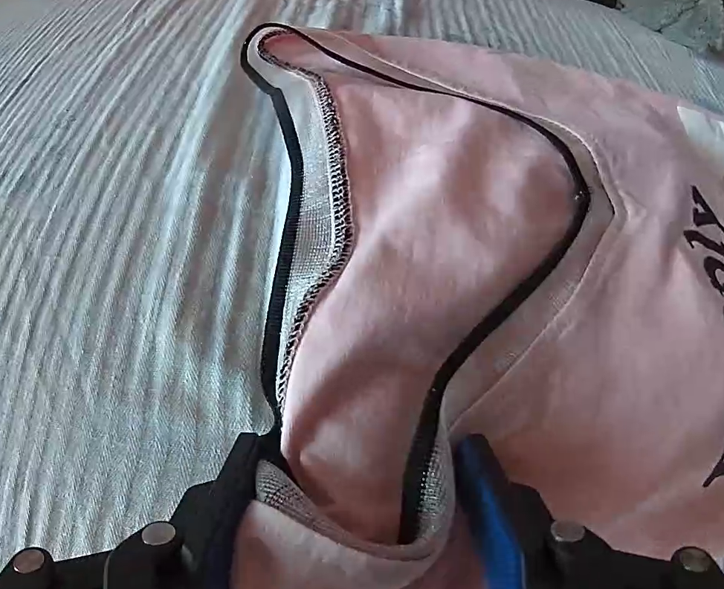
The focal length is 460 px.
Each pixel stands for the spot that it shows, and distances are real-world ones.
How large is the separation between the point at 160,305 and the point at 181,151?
0.07 m

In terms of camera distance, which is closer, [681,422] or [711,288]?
[681,422]

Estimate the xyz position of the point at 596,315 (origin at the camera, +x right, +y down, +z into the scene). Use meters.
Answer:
(0.070, 0.005, 0.125)

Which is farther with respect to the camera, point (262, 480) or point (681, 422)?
point (681, 422)

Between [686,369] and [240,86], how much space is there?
0.682ft

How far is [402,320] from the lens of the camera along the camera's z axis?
0.354ft

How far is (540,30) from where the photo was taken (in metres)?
0.24

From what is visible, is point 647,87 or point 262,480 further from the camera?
point 647,87

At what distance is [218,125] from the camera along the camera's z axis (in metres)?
0.17

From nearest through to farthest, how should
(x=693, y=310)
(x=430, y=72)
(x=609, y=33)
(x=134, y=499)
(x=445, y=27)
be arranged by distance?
1. (x=134, y=499)
2. (x=693, y=310)
3. (x=430, y=72)
4. (x=445, y=27)
5. (x=609, y=33)

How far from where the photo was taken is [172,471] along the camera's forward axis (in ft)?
0.36

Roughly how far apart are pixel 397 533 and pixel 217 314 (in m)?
0.08

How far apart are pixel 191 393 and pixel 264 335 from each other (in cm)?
2.7

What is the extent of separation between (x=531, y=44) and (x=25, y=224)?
275 mm

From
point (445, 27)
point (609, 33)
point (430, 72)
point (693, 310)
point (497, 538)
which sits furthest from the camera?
point (609, 33)

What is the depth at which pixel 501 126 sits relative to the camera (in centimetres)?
15.4

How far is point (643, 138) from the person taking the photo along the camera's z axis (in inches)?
6.83

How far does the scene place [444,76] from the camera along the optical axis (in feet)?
0.58

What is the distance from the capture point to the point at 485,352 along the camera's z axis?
0.364 feet

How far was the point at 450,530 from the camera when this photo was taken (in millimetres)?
88

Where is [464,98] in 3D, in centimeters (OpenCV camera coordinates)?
(3.9, -7.6, 16.4)

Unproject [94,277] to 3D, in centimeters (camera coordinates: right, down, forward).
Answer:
(-8.9, -0.7, 13.5)

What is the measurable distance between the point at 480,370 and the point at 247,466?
2.33 inches
